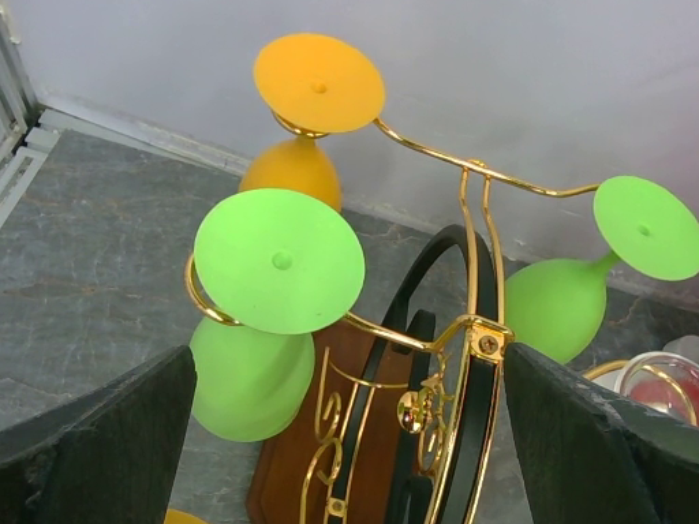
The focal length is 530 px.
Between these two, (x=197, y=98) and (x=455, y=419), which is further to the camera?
(x=197, y=98)

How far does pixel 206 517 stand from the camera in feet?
1.375

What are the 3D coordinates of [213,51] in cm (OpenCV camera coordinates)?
(-12.3, -19.1, 49.1)

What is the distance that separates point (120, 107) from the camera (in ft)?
1.918

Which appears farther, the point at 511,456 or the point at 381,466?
the point at 511,456

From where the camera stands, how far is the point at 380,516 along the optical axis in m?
0.433

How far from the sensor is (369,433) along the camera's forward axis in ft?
1.531

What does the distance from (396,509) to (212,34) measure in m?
0.417

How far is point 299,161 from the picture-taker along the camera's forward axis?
1.141ft

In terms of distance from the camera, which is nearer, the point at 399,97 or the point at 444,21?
the point at 444,21

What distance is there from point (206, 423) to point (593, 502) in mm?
280

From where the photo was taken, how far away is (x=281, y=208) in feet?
0.813

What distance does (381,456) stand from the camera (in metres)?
0.459

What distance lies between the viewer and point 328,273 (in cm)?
23.6

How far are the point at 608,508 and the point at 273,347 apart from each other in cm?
20.7

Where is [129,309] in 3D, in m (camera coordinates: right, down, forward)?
(-0.205, 0.044, 0.496)

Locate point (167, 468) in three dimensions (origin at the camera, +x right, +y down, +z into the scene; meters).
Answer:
(-0.043, 0.049, 0.125)

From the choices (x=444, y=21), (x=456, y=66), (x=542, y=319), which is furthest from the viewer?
(x=456, y=66)

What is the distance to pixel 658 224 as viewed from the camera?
12.67 inches

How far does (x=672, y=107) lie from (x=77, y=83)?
0.571m

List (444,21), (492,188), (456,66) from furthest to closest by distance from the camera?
(492,188)
(456,66)
(444,21)

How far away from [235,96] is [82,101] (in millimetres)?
194

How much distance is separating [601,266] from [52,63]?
1.832ft
